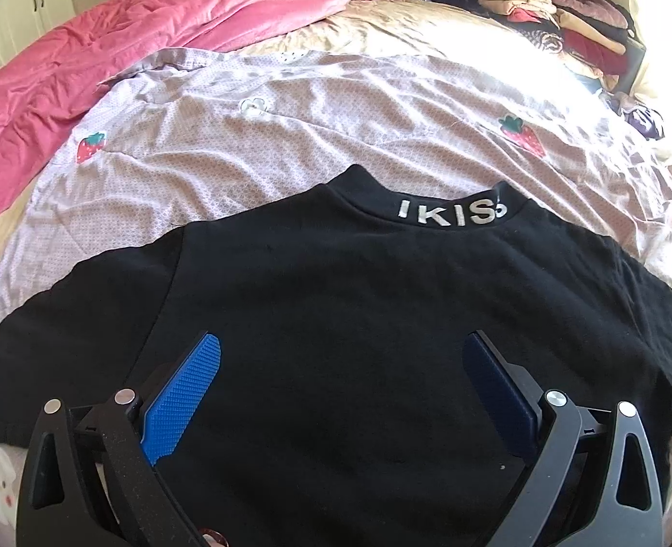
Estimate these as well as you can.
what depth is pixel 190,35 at ~417 mm.
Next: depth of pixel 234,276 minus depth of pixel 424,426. ~37 mm.
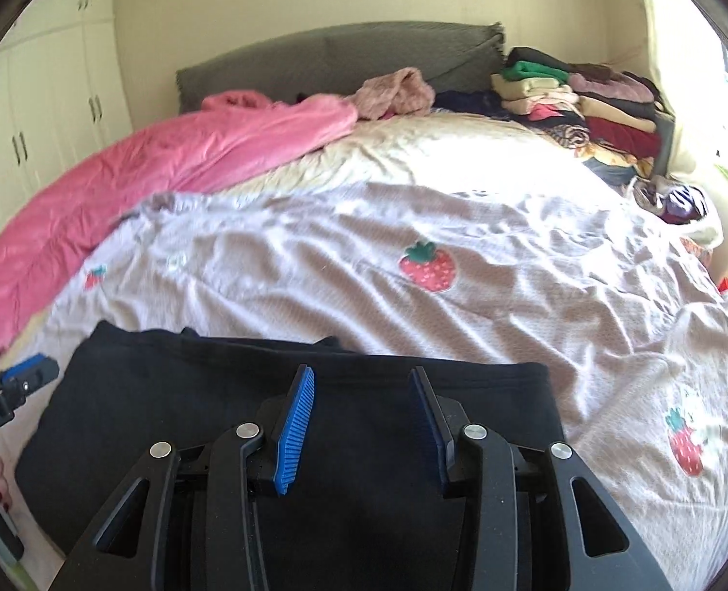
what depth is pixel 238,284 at ~290 mm.
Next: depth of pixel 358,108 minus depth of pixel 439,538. ~1047 mm.
